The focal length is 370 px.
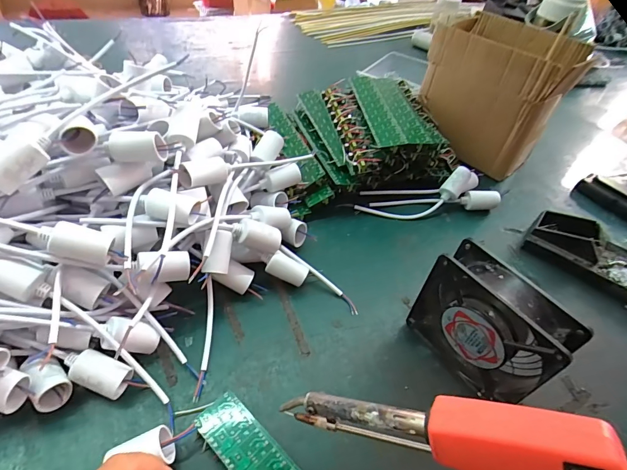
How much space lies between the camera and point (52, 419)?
312mm

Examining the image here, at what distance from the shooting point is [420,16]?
3.734ft

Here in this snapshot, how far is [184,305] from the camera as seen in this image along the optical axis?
39.3 cm

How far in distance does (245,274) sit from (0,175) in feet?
0.735

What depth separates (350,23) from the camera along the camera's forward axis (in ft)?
3.546

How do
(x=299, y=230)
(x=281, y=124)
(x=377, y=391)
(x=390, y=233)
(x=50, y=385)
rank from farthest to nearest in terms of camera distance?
1. (x=281, y=124)
2. (x=390, y=233)
3. (x=299, y=230)
4. (x=377, y=391)
5. (x=50, y=385)

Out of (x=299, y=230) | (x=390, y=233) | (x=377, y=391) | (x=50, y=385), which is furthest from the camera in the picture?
(x=390, y=233)

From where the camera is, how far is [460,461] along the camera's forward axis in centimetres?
19.0

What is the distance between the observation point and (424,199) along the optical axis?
1.773 ft

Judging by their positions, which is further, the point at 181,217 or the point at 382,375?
the point at 382,375

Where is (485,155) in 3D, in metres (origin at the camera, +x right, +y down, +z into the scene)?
(0.278, -0.129, 0.595)

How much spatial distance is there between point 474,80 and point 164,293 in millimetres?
514

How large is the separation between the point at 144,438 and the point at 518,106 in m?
0.588

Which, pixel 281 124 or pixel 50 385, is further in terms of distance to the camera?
pixel 281 124

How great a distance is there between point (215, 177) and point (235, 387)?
20.4 cm

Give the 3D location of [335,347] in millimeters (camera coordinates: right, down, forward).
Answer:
(23, 115, 382)

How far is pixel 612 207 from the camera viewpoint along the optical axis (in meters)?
0.548

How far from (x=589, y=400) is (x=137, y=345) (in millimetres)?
432

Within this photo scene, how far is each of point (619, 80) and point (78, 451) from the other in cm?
137.1

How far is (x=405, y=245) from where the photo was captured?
0.500 m

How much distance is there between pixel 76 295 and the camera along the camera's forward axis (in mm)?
318

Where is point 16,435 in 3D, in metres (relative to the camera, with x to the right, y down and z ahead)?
(-0.242, 0.163, 0.305)
